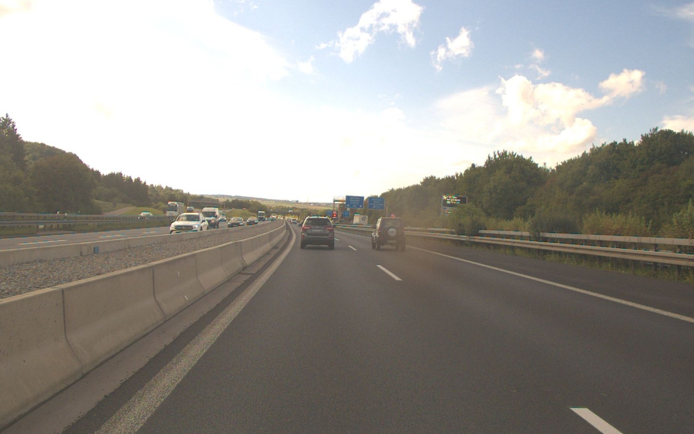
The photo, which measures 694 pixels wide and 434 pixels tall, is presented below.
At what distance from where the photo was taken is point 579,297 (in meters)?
13.5

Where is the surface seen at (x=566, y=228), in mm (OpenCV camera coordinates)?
(10265, 508, 30439)

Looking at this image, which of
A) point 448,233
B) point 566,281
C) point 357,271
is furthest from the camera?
point 448,233

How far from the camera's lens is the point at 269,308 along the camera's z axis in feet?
37.5

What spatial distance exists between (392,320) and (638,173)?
235 feet

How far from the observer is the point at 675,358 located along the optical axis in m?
7.48

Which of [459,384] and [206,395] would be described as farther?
[459,384]

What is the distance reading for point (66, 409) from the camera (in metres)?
5.37

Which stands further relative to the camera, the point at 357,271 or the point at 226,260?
the point at 357,271

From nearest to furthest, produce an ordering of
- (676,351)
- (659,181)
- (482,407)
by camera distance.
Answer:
(482,407)
(676,351)
(659,181)

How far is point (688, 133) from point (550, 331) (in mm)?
75829

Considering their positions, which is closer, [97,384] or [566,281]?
[97,384]

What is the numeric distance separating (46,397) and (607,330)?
740 centimetres

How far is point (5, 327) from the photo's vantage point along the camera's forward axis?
5.13m

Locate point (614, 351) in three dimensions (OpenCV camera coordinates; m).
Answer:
(3.20, 1.54, 7.82)

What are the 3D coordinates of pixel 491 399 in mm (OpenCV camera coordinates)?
(1270, 1531, 5713)

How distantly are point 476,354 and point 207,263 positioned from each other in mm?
8181

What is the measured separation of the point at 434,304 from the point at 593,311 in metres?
2.79

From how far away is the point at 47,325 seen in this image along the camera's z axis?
5.92 metres

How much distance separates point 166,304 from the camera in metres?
10.2

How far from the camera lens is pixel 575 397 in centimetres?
577

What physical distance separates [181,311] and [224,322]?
1.44 m

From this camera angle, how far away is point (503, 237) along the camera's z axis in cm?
3571
